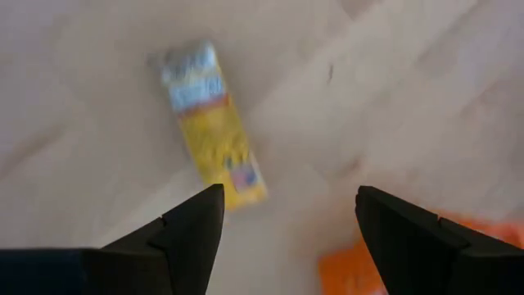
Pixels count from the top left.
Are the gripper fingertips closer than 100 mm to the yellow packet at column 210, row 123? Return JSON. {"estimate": true}
